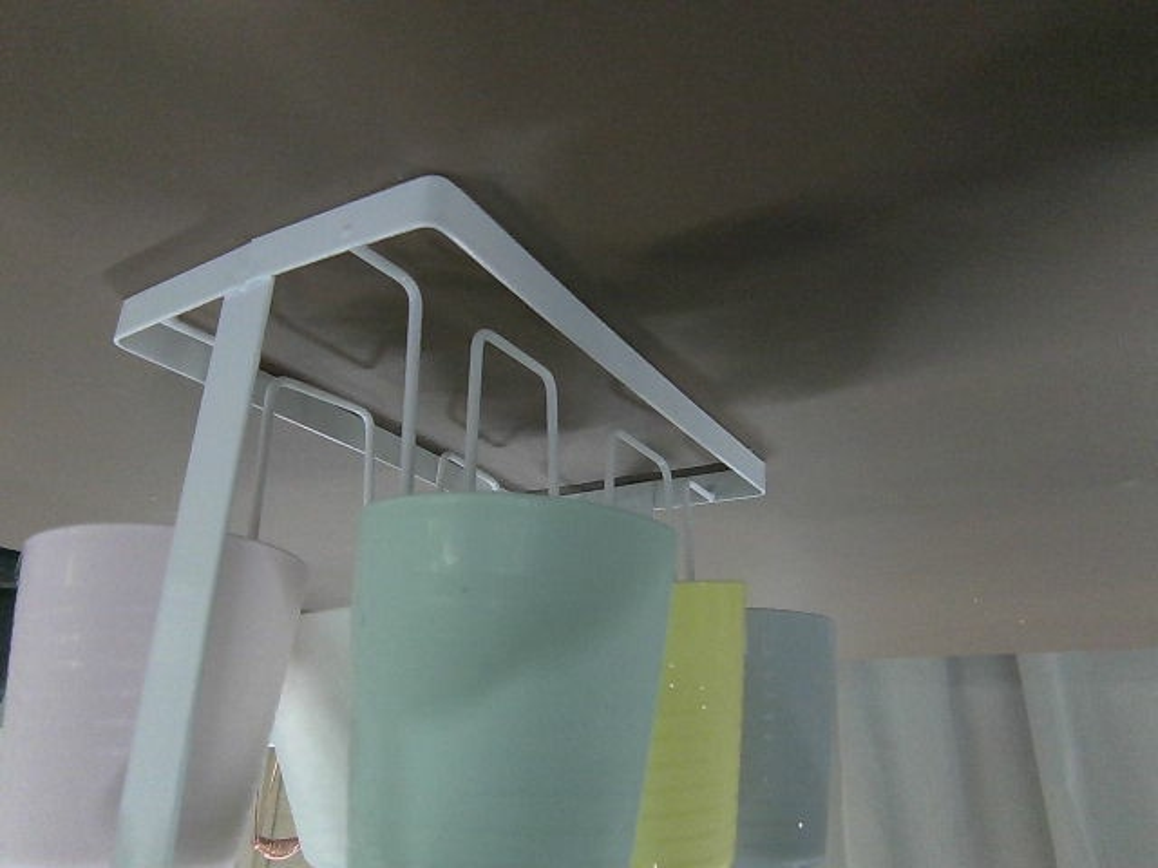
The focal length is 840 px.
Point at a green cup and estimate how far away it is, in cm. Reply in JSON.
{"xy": [512, 610], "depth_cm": 16.1}
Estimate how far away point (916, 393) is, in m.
0.301
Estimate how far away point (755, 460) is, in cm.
36.2
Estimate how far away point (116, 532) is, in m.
0.211
